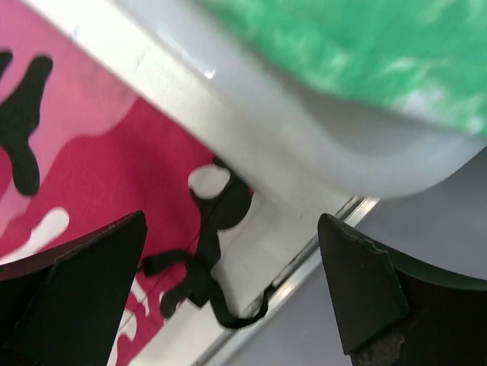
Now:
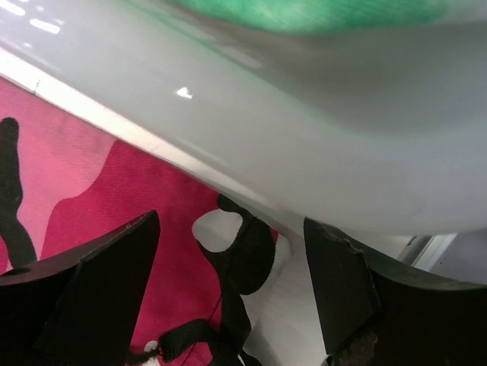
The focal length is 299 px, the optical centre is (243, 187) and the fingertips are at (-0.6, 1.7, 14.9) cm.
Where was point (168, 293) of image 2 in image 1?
[158, 224]
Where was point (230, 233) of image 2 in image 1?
[218, 185]
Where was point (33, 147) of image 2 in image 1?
[62, 85]
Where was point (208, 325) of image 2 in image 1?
[185, 253]
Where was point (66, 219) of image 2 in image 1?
[78, 152]
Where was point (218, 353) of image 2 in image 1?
[192, 271]
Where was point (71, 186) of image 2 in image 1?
[90, 125]
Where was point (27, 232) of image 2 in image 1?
[35, 156]
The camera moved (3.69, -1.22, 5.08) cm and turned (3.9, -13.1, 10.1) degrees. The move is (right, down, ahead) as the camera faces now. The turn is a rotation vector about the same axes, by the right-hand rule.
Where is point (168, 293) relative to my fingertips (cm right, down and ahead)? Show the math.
Same point in image 1: (158, 224)
Lens distortion: small
Corrected for the turn = (158, 224) rotated by (-3.9, 13.1, -10.1) degrees = (237, 251)
Shift in x = 237 − 168 = 69 px
Pixels from centre = 237 − 243 = -6 px
Depth = (focal length × move right − pixels from centre × move ahead) ÷ shift = (299 × 3.69 − (-6) × 5.08) ÷ 69 = (1103.31 − (-30.48)) ÷ 69 = 1133.79 ÷ 69 = 16.4 cm
Right of the camera = (x − centre x) × depth ÷ focal length = (168 − 243) × 16.4 ÷ 299 = -4.1 cm
Down from the camera = (y − centre y) × depth ÷ focal length = (293 − 187) × 16.4 ÷ 299 = 5.8 cm
Offset = (right, down, depth) − fingertips = (-4.1, 5.8, 16.4) − (-0.6, 1.7, 14.9) = (-3.5, 4.1, 1.5) cm
Would the fingertips close on that exact spot? no
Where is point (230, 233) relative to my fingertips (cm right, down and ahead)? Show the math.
Same point in image 1: (218, 185)
Lens distortion: small
Corrected for the turn = (218, 185) rotated by (-3.9, 13.1, -10.1) degrees = (288, 204)
Shift in x = 288 − 230 = 58 px
Pixels from centre = 288 − 243 = 45 px
Depth = (focal length × move right − pixels from centre × move ahead) ÷ shift = (299 × 3.69 − 45 × 5.08) ÷ 58 = (1103.31 − 228.6) ÷ 58 = 874.71 ÷ 58 = 15.1 cm
Right of the camera = (x − centre x) × depth ÷ focal length = (230 − 243) × 15.1 ÷ 299 = -0.7 cm
Down from the camera = (y − centre y) × depth ÷ focal length = (233 − 187) × 15.1 ÷ 299 = 2.3 cm
Offset = (right, down, depth) − fingertips = (-0.7, 2.3, 15.1) − (-0.6, 1.7, 14.9) = (-0.1, 0.6, 0.2) cm
Would the fingertips close on that exact spot? yes
